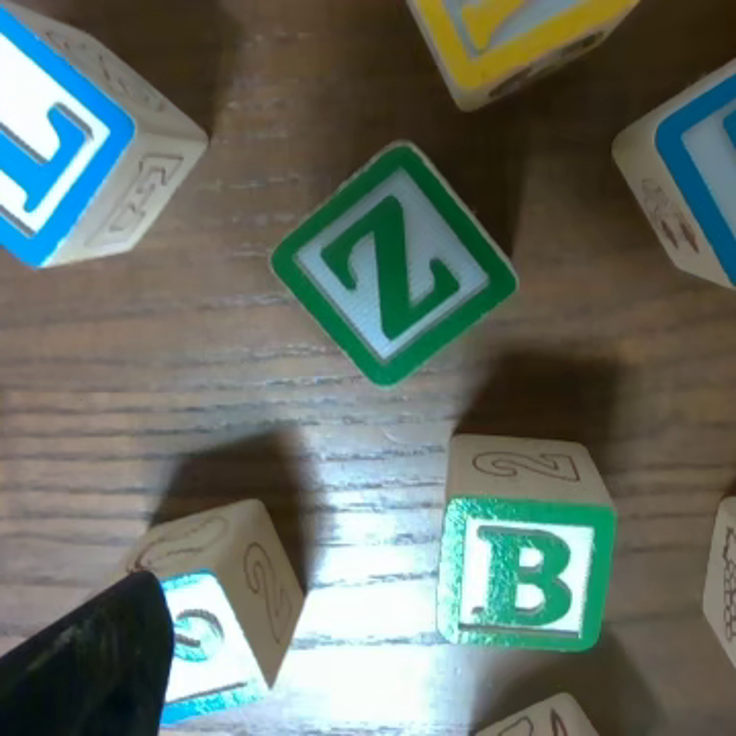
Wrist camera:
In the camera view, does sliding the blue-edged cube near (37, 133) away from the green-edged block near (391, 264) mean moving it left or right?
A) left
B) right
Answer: A
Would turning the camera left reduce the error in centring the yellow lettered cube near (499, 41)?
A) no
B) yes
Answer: A
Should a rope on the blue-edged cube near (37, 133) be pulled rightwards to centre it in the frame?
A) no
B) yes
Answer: B
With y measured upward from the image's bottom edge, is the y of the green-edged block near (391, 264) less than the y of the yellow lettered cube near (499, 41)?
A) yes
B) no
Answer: A
